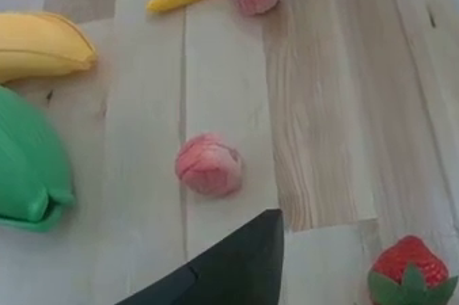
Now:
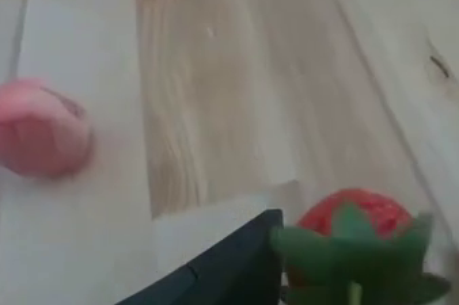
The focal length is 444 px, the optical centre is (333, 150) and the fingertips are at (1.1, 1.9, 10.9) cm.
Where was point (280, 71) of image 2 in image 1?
[369, 127]
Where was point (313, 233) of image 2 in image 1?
[388, 278]
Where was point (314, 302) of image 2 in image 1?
out of view
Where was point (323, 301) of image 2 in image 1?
out of view
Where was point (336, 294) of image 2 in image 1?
out of view
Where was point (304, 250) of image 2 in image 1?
[382, 287]
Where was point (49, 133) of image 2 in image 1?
[224, 177]
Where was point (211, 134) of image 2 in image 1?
[320, 175]
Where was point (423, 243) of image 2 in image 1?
[449, 293]
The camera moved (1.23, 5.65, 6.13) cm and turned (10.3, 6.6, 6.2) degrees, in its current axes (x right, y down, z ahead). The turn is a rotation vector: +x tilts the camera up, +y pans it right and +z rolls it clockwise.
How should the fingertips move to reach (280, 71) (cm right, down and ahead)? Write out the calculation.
Same point in image 1: (369, 127)
Lens distortion: small
Corrected for the turn = (369, 127) rotated by (-10.3, -6.6, -6.2) degrees = (319, 206)
Parallax in y = 206 - 71 = 135 px
Pixels from centre = 206 - 150 = 56 px
Depth = (focal length * move down - pixels from centre * move ahead) / parallax = (444 * 5.65 - 56 * 6.13) / 135 = (2508.6 - 343.28) / 135 = 2165.32 / 135 = 16.0 cm
Right of the camera = (x - centre x) * depth / focal length = (280 - 333) * 16.0 / 444 = -1.9 cm
Down from the camera = (y - centre y) * depth / focal length = (71 - 150) * 16.0 / 444 = -2.8 cm
Offset = (right, down, depth) - fingertips = (-1.9, -2.8, 16.0) - (1.1, 1.9, 10.9) = (-3.0, -4.7, 5.1) cm
If I closed now, would that point be between the fingertips? no
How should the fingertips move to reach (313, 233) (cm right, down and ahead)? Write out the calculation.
Same point in image 1: (388, 278)
Lens distortion: small
Corrected for the turn = (388, 278) rotated by (-10.3, -6.6, -6.2) degrees = (357, 364)
Parallax in y = 364 - 233 = 131 px
Pixels from centre = 364 - 150 = 214 px
Depth = (focal length * move down - pixels from centre * move ahead) / parallax = (444 * 5.65 - 214 * 6.13) / 131 = (2508.6 - 1311.82) / 131 = 1196.78 / 131 = 9.1 cm
Right of the camera = (x - centre x) * depth / focal length = (313 - 333) * 9.1 / 444 = -0.4 cm
Down from the camera = (y - centre y) * depth / focal length = (233 - 150) * 9.1 / 444 = 1.7 cm
Offset = (right, down, depth) - fingertips = (-0.4, 1.7, 9.1) - (1.1, 1.9, 10.9) = (-1.5, -0.2, -1.8) cm
If I closed now, would that point be between the fingertips? yes
